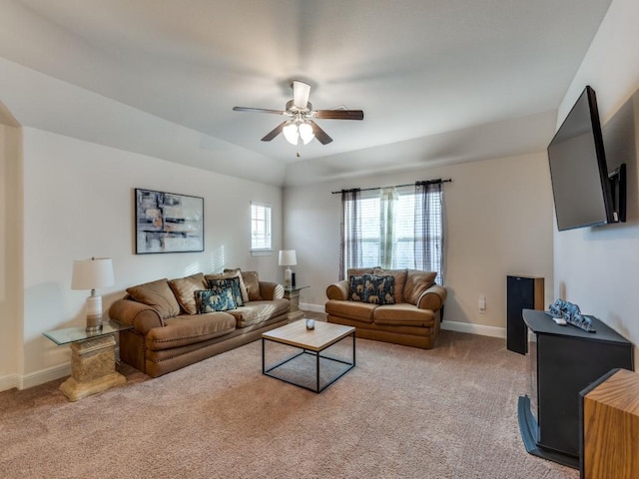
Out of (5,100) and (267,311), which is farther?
(267,311)

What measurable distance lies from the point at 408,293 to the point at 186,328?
2.98m

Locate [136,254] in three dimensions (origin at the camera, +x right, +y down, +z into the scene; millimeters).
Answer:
(-2300, 194, 3732)

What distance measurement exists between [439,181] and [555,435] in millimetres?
3429

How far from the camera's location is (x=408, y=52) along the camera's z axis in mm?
2258

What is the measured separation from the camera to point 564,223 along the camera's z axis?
2.41 metres

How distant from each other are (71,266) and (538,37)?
4.62 meters

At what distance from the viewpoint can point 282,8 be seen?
72.7 inches

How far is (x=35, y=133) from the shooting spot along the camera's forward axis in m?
2.89

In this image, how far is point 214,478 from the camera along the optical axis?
1.69 meters

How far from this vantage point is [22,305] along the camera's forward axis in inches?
111

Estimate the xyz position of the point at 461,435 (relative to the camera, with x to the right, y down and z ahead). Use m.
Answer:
(0.98, 1.36, 2.05)

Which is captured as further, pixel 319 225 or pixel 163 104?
pixel 319 225

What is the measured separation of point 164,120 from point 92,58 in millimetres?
1161

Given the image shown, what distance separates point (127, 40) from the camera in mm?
2115

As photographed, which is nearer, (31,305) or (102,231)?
(31,305)

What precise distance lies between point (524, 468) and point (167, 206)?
14.4ft

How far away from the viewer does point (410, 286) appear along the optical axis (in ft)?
14.4

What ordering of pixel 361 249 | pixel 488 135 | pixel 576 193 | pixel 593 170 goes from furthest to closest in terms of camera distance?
pixel 361 249 → pixel 488 135 → pixel 576 193 → pixel 593 170

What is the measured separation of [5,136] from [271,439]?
364 centimetres

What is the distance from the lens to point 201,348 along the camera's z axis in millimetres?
3352

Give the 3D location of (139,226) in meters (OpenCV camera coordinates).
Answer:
(-2.26, -0.17, 3.73)

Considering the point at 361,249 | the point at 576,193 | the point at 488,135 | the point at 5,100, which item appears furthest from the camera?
the point at 361,249
